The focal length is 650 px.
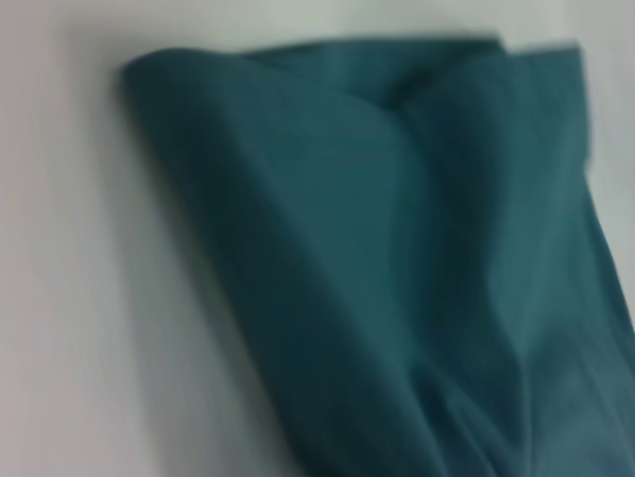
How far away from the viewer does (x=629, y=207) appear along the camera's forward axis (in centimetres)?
57.4

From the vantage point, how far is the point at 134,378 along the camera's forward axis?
0.156 meters

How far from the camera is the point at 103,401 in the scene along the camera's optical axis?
0.149 m

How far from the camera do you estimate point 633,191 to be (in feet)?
1.964

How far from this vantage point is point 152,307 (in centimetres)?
16.2

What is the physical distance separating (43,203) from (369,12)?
169 millimetres

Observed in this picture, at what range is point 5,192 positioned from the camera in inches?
5.44

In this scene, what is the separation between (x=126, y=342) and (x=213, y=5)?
0.103 meters

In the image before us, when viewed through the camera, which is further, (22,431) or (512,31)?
(512,31)

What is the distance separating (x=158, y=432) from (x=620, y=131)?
1.828 ft

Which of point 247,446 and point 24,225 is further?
point 247,446

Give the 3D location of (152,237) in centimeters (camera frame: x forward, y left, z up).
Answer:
(16.5, 4.2, 0.0)

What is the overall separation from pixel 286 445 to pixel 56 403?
7.3 cm

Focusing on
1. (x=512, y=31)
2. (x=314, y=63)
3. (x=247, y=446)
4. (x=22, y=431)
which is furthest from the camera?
(x=512, y=31)

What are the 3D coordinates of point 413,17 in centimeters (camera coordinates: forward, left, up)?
(29.7, -4.4, 10.0)

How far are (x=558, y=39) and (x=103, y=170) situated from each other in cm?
41.0

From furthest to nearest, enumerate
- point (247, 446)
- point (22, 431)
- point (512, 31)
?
1. point (512, 31)
2. point (247, 446)
3. point (22, 431)

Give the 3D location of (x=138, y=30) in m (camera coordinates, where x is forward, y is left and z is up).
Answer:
(0.171, 0.047, 0.055)

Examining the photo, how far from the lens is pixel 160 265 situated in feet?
0.545

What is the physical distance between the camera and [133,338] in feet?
0.515

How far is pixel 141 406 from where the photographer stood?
156 millimetres

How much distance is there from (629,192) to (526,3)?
0.236m

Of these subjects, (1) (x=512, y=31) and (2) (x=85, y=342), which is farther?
(1) (x=512, y=31)
